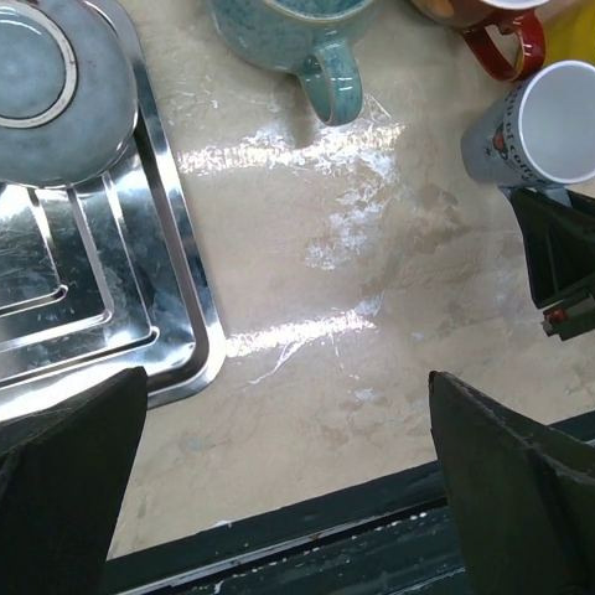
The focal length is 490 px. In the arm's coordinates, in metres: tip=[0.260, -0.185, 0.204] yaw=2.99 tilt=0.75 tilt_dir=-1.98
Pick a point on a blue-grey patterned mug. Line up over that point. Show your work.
Blue-grey patterned mug: at (303, 37)
Where the gripper would land: (232, 302)
Offset right in the image ≈ 0.030 m
Offset up in the image ≈ 0.147 m
Image right, in the arm's axes = (cos(yaw), sin(yaw)) = (cos(2.99), sin(2.99)) = (-0.989, 0.151)
Image up, in the arm's axes = (-sin(yaw), cos(yaw)) = (-0.151, -0.989)
Move = offset right · image right + offset up · image up = 0.030 · (-0.989, 0.151) + 0.147 · (-0.151, -0.989) = (-0.052, -0.141) m
Target = tip + move = (0.260, -0.185) + (-0.052, -0.141) = (0.208, -0.326) m
Length of the move = √((-0.052)² + (-0.141)²) = 0.150 m
Already lined up (within 0.02 m)? 0.150 ≥ 0.02, so no
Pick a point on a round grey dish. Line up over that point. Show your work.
Round grey dish: at (22, 86)
Where the gripper would land: (232, 302)
Offset right in the image ≈ -0.097 m
Offset up in the image ≈ 0.109 m
Image right, in the arm's axes = (cos(yaw), sin(yaw)) = (cos(2.99), sin(2.99)) = (-0.989, 0.151)
Image up, in the arm's axes = (-sin(yaw), cos(yaw)) = (-0.151, -0.989)
Move = offset right · image right + offset up · image up = -0.097 · (-0.989, 0.151) + 0.109 · (-0.151, -0.989) = (0.079, -0.122) m
Target = tip + move = (0.260, -0.185) + (0.079, -0.122) = (0.339, -0.307) m
Length of the move = √(0.079² + (-0.122)²) = 0.145 m
Already lined up (within 0.02 m)? 0.145 ≥ 0.02, so no
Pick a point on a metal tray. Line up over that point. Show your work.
Metal tray: at (52, 291)
Where the gripper would land: (232, 302)
Offset right in the image ≈ -0.113 m
Offset up in the image ≈ 0.010 m
Image right, in the arm's axes = (cos(yaw), sin(yaw)) = (cos(2.99), sin(2.99)) = (-0.989, 0.151)
Image up, in the arm's axes = (-sin(yaw), cos(yaw)) = (-0.151, -0.989)
Move = offset right · image right + offset up · image up = -0.113 · (-0.989, 0.151) + 0.010 · (-0.151, -0.989) = (0.110, -0.027) m
Target = tip + move = (0.260, -0.185) + (0.110, -0.027) = (0.370, -0.212) m
Length of the move = √(0.110² + (-0.027)²) = 0.113 m
Already lined up (within 0.02 m)? 0.113 ≥ 0.02, so no
